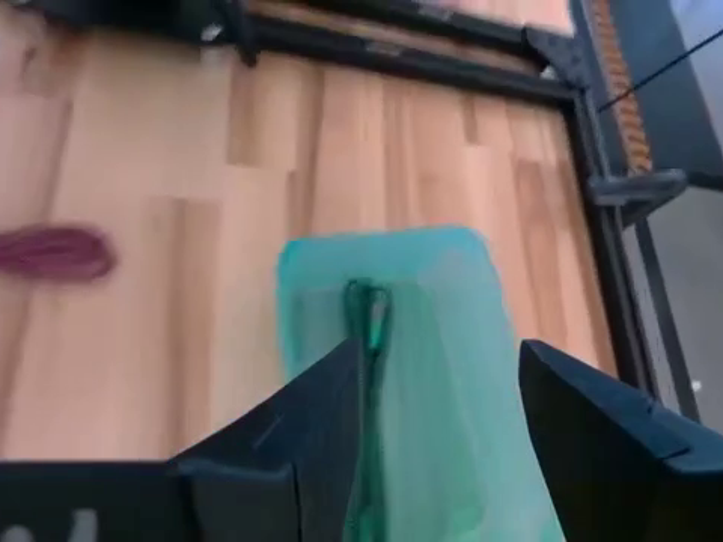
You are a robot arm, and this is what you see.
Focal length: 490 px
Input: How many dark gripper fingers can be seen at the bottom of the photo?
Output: Two
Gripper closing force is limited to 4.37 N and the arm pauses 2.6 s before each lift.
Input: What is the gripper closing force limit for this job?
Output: The gripper closing force limit is 4.37 N.
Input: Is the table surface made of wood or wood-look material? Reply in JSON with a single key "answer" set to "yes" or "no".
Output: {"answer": "yes"}
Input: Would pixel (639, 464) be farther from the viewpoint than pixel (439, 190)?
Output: No.
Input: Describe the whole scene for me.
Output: A camera looks past two dark gripper fingers at a light wood surface with a plank pattern. A translucent teal tray lies between the fingers with a long, dark green object in it, and a dark reddish-purple object is at the left edge. Black metal framing runs along the top and right side, and the picture is somewhat blurry.
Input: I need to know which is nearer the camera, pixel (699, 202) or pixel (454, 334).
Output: Pixel (454, 334).
